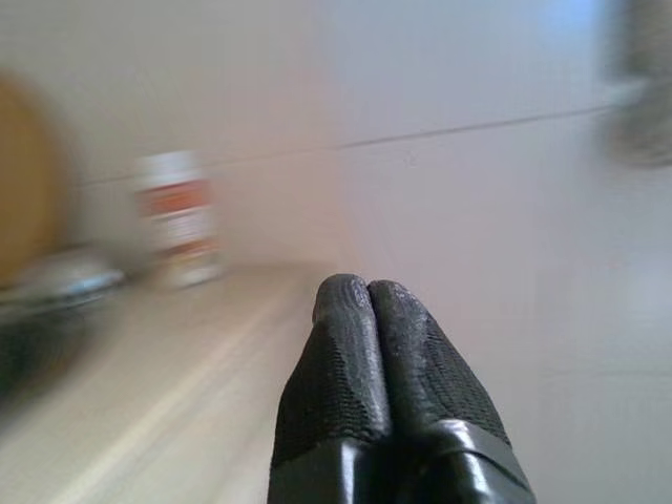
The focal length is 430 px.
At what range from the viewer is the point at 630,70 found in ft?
1.022

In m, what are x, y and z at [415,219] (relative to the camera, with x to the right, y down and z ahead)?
(0.072, -0.030, 0.402)

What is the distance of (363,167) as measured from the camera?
1.323 feet

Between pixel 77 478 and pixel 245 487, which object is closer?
pixel 77 478

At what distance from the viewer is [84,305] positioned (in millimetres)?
410

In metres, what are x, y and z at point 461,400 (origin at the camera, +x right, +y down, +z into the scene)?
(0.017, 0.021, 0.060)

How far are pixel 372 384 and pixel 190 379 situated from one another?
204mm

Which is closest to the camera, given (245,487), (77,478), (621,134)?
(77,478)

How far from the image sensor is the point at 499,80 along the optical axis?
34.7 centimetres

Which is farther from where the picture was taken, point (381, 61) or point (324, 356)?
point (381, 61)

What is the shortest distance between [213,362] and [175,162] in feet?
0.721

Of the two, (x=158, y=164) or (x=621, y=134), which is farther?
(x=158, y=164)

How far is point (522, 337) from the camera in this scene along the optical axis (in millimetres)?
402

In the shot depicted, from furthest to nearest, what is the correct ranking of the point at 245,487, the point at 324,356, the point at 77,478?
the point at 245,487, the point at 77,478, the point at 324,356

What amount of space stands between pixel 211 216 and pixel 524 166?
1.032 ft

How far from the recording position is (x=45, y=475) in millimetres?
177

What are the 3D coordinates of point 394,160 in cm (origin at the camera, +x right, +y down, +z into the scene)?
(5.1, -8.5, 39.2)

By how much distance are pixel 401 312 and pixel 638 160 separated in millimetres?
348

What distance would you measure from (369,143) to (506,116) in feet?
0.394

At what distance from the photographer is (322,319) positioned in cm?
7.5

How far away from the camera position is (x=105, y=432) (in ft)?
0.660

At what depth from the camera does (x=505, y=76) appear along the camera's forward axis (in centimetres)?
34.5

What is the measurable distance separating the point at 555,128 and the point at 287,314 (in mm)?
265
